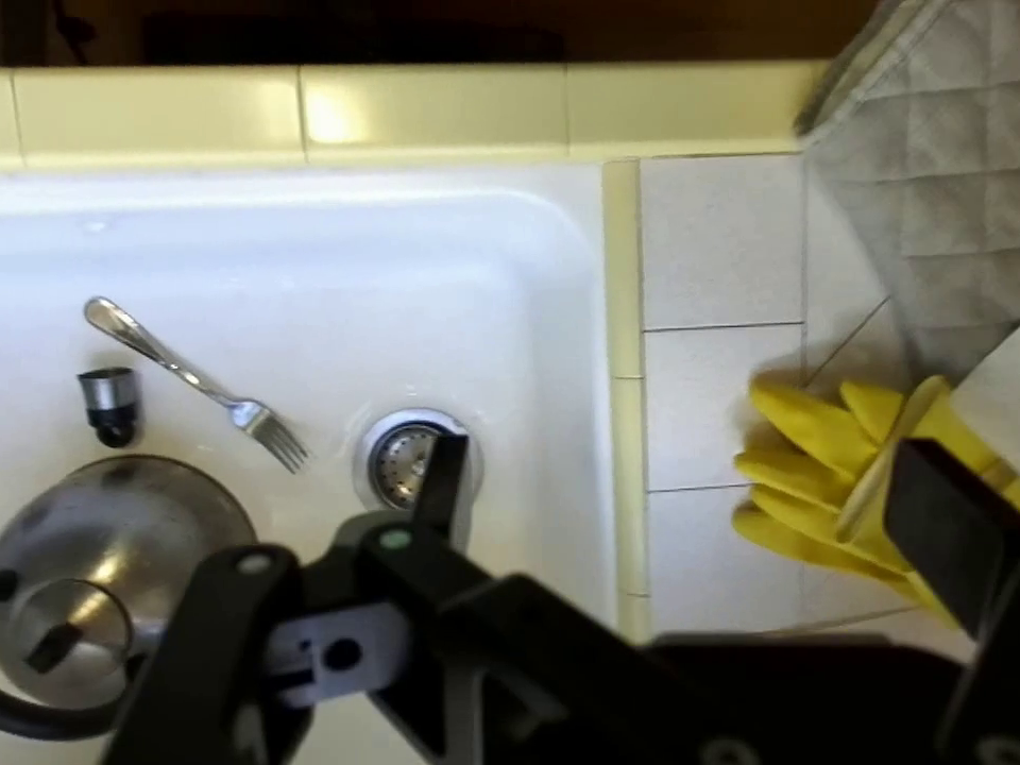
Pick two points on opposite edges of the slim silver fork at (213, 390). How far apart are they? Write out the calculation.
True size ≈ 21.2 cm
Edge pixels: (89, 299), (306, 459)
Apparent size = √((306 − 89)² + (459 − 299)²) = 270 px
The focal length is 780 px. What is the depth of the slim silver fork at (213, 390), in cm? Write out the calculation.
Distance = focal length × true size / apparent size = 780 × 21.2 / 270 = 61.2 cm
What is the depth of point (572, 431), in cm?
55.3
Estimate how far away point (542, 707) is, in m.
0.081
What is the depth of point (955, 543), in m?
0.135
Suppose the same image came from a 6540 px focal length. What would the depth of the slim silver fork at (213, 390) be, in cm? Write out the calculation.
Distance = focal length × true size / apparent size = 6540 × 21.2 / 270 = 513.5 cm
